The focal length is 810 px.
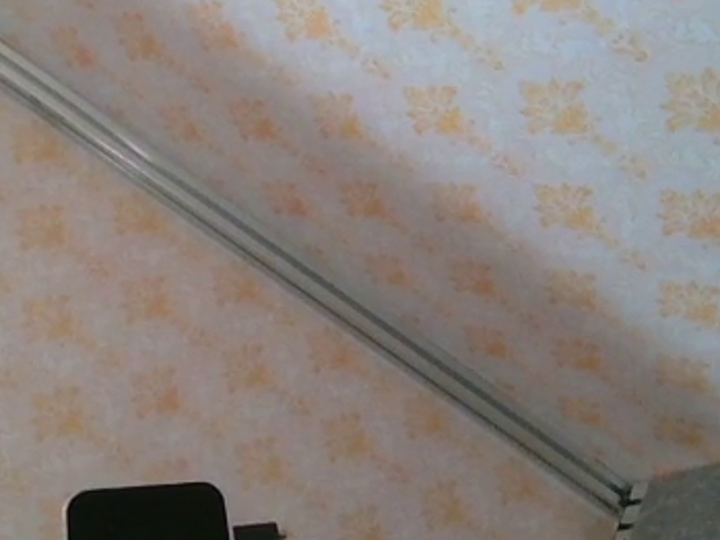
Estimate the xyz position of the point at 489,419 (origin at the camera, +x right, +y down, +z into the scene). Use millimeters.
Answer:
(139, 161, 864)

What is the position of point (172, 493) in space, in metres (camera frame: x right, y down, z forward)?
(-0.049, 0.058, 0.204)

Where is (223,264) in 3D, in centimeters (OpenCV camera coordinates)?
(-14.2, -0.5, 83.7)

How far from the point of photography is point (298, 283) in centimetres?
84.1

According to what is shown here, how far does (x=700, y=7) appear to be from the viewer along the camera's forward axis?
1.526 feet

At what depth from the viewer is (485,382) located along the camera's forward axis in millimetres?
864

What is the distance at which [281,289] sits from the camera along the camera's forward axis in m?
0.851

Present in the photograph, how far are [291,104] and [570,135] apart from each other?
236mm

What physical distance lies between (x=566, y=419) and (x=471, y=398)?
10.1cm

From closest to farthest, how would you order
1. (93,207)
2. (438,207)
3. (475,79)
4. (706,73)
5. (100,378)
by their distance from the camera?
(706,73) → (475,79) → (438,207) → (100,378) → (93,207)

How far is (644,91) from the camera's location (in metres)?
0.521

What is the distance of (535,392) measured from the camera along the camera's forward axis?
2.762 ft

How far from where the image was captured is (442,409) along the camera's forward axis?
2.842 ft

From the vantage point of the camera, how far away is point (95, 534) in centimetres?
19.2

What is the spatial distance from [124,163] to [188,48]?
0.594 ft

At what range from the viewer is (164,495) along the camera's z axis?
20.3 centimetres

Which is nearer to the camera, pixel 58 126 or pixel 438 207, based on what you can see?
pixel 438 207

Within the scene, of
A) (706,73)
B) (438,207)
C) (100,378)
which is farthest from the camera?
(100,378)

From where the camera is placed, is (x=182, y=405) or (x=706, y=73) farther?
(x=182, y=405)

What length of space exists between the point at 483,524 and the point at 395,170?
15.46 inches

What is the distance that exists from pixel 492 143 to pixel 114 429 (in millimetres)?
423

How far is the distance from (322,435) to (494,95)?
0.390 meters

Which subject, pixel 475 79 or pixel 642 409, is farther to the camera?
pixel 642 409
